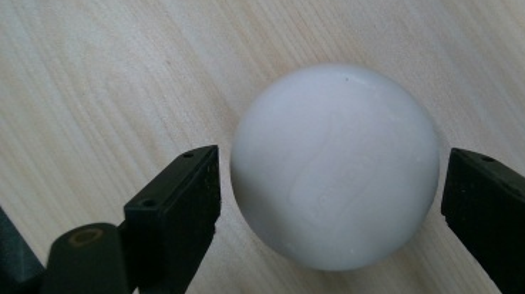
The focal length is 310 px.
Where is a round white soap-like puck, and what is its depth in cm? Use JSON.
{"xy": [336, 158], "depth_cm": 9.0}
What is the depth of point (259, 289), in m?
0.131
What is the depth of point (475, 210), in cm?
7.9
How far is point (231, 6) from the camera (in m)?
0.123
